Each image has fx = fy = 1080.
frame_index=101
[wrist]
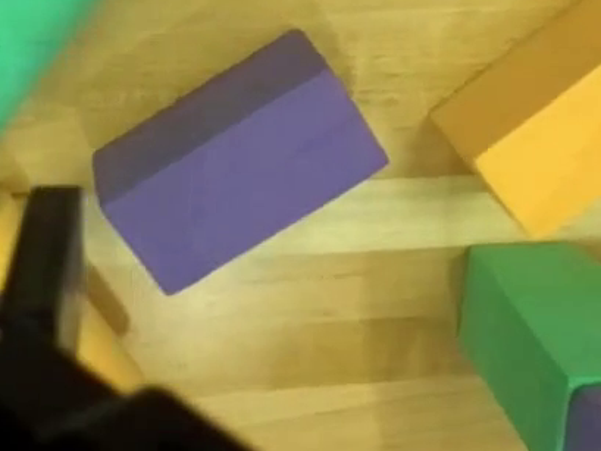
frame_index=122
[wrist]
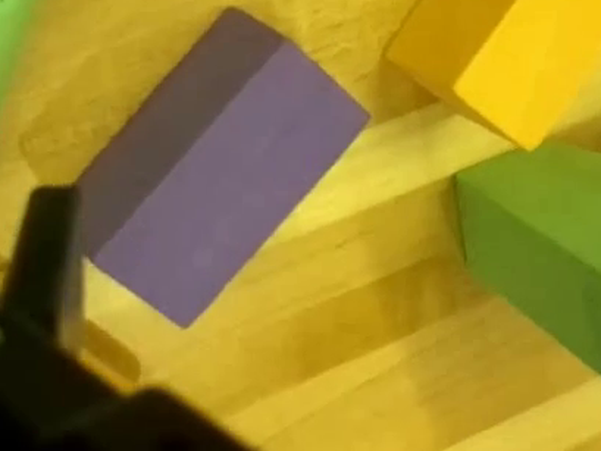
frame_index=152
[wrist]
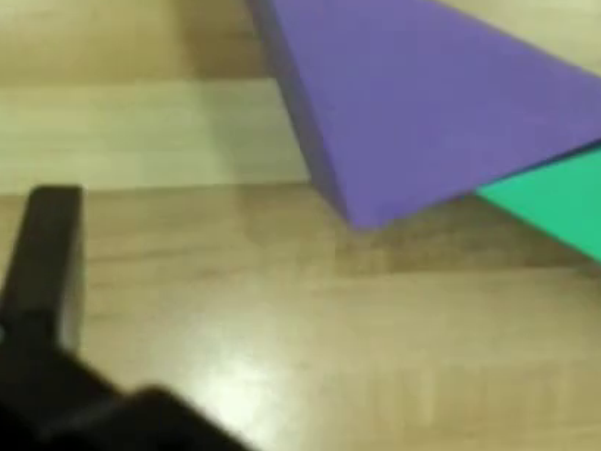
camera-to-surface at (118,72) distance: 0.26 meters
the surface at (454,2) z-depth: 0.27 meters
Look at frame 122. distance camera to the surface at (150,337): 0.33 meters
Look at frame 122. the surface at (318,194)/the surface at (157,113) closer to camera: the surface at (157,113)
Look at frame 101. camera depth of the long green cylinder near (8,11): 0.26 meters
